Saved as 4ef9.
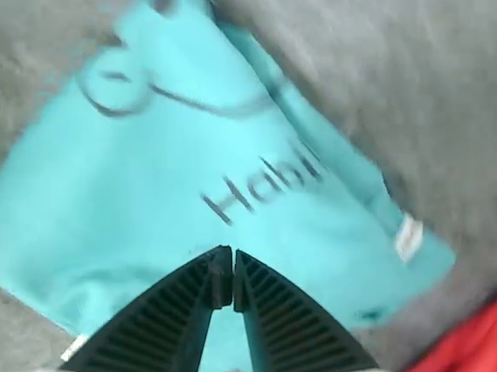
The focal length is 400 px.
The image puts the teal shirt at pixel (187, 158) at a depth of 18 centimetres.
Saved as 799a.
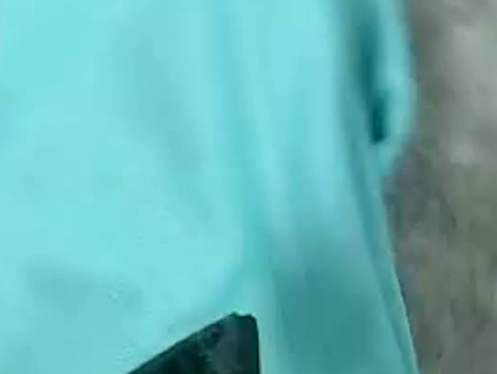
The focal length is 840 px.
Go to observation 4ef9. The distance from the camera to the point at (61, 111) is 17 centimetres.
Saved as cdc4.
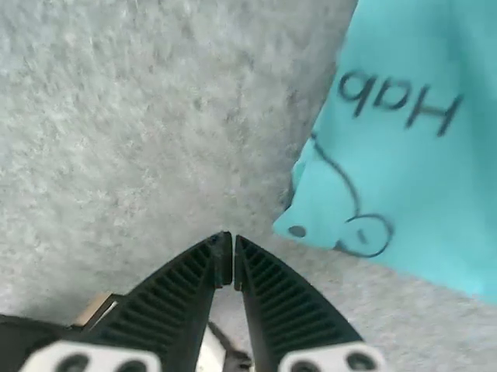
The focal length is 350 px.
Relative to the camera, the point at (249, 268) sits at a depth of 11 centimetres.
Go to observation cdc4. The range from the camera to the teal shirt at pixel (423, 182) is 16 centimetres.
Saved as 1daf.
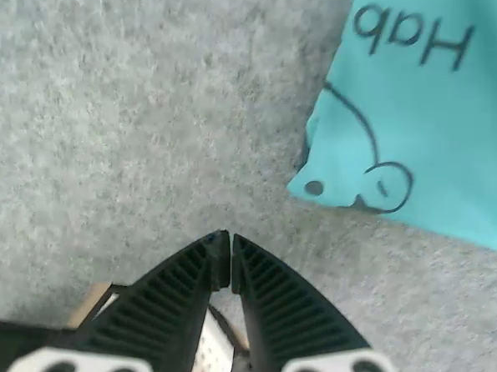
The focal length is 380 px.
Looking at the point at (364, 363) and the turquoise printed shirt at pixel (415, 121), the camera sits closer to the point at (364, 363).
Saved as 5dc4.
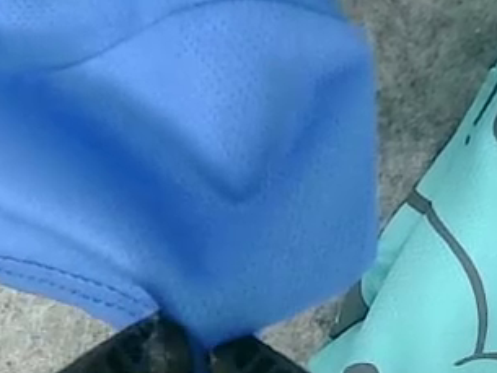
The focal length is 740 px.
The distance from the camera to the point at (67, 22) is 17 centimetres.
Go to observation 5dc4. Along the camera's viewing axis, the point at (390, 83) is 21 centimetres out.
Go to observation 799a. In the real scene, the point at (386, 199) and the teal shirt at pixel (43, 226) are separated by 7 centimetres, point to point.
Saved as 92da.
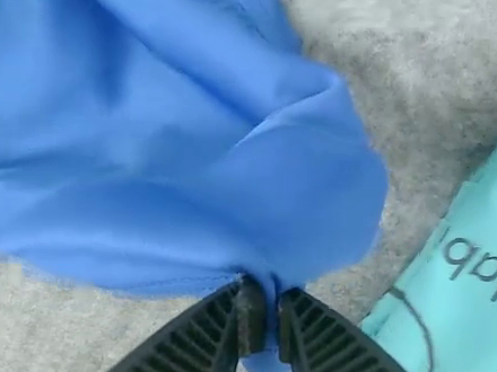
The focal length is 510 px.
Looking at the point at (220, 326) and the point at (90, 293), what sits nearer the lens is the point at (220, 326).
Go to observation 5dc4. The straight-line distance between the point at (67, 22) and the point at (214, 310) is 7 centimetres.
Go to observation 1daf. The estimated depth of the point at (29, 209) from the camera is 23 centimetres.
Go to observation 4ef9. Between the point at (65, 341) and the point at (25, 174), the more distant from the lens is the point at (65, 341).
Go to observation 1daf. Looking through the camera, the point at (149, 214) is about 23 centimetres away.
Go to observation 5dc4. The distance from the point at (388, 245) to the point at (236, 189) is 7 centimetres.
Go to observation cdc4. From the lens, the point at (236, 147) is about 19 centimetres away.
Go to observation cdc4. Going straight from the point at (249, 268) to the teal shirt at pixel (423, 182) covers 9 centimetres.
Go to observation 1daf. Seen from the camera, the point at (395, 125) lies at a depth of 17 centimetres.
